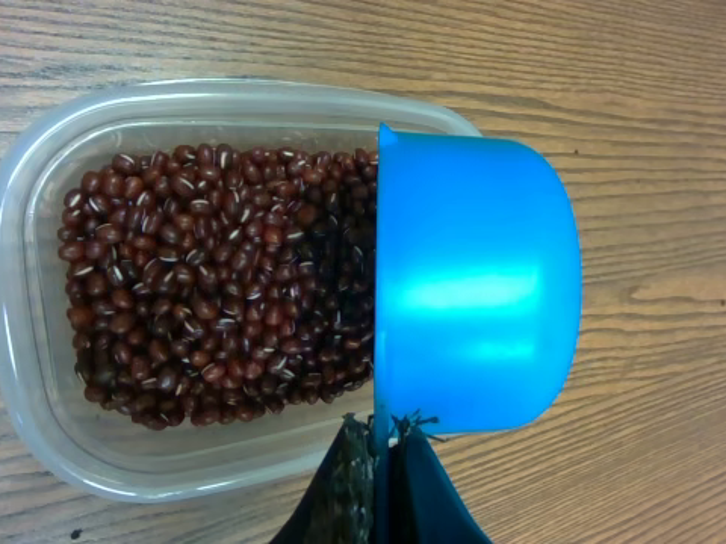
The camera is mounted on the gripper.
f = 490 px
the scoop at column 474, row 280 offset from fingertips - Right: 2 cm; up: 3 cm; forward: 2 cm.
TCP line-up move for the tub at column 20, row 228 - Left: 9 cm; up: 3 cm.
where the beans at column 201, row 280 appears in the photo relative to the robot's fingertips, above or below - Above.
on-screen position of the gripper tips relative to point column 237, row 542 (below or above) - Above.
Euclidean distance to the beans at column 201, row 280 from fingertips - 9 cm.
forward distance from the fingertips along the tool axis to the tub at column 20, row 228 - 4 cm.
